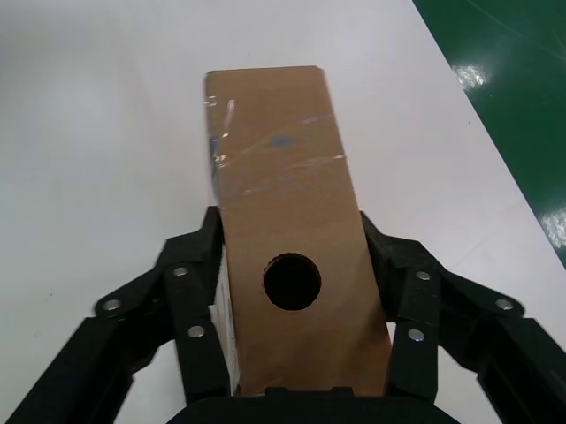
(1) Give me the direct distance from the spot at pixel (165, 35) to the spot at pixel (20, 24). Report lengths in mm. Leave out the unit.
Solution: 166
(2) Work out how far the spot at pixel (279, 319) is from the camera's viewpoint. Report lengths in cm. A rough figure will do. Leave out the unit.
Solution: 13
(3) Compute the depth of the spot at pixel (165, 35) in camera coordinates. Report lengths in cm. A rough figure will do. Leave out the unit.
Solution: 45
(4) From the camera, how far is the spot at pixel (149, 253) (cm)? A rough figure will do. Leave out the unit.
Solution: 35
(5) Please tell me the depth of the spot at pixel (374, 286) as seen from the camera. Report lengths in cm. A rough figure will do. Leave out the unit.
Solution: 14
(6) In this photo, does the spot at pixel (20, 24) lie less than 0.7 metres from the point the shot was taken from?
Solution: yes
